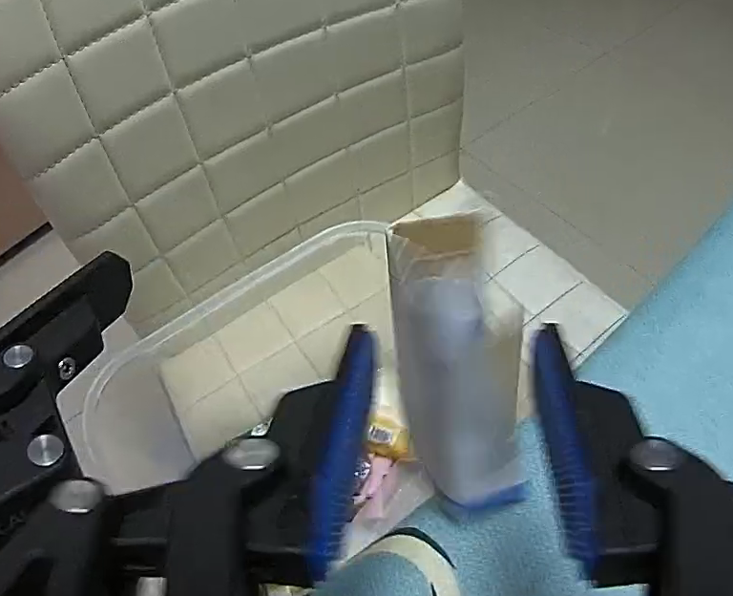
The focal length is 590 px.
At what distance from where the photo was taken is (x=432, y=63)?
1.591 feet

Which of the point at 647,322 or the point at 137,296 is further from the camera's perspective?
the point at 137,296

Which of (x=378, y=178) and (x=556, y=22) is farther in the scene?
(x=556, y=22)

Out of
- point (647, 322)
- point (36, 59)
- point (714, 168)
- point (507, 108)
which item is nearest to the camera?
point (647, 322)

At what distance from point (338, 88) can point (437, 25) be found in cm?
10.0

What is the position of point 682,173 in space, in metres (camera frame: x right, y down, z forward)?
(0.723, -0.272, 1.191)

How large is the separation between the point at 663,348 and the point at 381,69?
1.185 feet

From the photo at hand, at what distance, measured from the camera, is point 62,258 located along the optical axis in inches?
50.23

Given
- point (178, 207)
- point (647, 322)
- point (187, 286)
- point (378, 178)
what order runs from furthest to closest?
point (378, 178)
point (187, 286)
point (178, 207)
point (647, 322)

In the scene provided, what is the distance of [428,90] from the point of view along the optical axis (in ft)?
1.666

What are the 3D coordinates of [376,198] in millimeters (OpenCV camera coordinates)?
(10, -99, 584)

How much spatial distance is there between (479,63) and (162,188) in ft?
4.204

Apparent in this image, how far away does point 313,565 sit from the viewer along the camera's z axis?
0.069 meters

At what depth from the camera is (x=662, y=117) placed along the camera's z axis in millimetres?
1299

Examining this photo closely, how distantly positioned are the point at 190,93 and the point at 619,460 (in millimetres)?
394

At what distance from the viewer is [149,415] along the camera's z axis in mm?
482

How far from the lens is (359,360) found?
11.4cm

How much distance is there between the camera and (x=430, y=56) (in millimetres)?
479

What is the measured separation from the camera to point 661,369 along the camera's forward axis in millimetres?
180

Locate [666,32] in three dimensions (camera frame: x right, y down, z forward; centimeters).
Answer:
(90.6, -79.3, 149.4)

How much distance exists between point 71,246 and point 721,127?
1.451 m

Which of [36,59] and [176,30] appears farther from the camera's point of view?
[176,30]

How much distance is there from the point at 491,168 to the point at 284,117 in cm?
90.3
